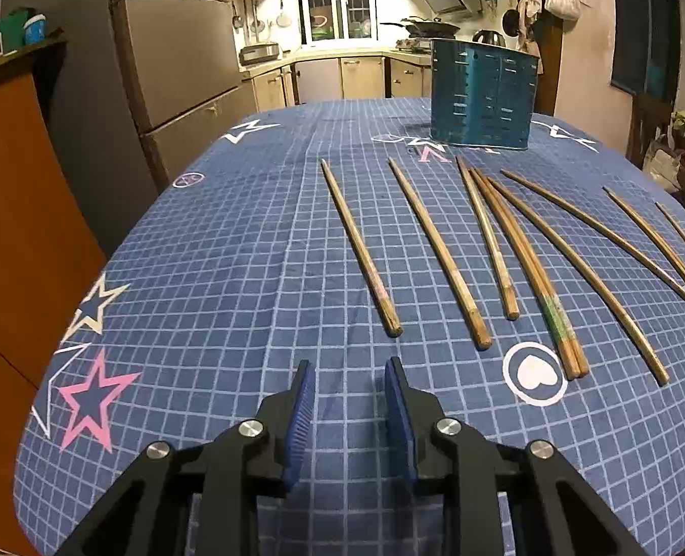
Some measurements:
So how far away from us is the spot at (582, 103) in this picture?
(A) 0.550 metres (B) 0.183 metres (C) 0.954 metres (D) 0.317 metres
C

What is the distance between the camera and the spot at (340, 450)?
(A) 0.110 metres (B) 0.069 metres
A

From where this photo was taken, how far away is the spot at (464, 250)?
(A) 0.195 metres (B) 0.101 metres
A

Does the spot at (468, 90) appear closer to the camera than the spot at (432, 550) in this picture?
(A) No (B) Yes
A

The spot at (609, 310) — depth?
(A) 0.143 metres (B) 0.207 metres (C) 0.301 metres
A

In this picture, how far from the camera is the spot at (458, 153)?
(A) 0.173 metres (B) 0.324 metres
B

How far do you reckon the spot at (468, 90) is from the spot at (582, 103)?
(A) 1.317 metres (B) 2.614 metres
A

